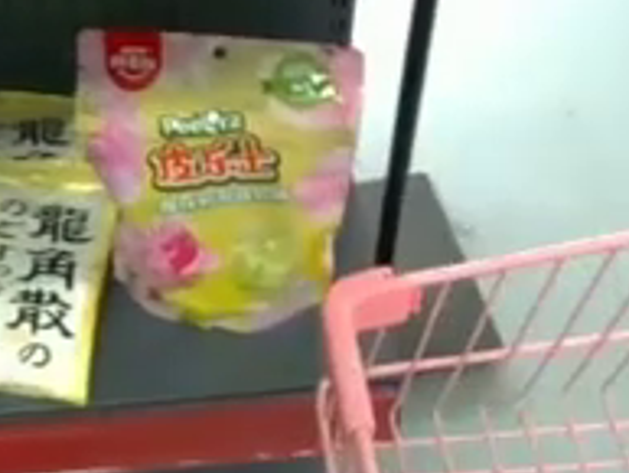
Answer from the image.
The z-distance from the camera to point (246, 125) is 64 cm.
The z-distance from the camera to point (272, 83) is 63 cm.
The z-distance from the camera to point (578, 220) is 159 cm.
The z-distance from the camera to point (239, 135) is 64 cm.
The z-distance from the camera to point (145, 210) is 67 cm.
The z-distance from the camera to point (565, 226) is 158 cm.
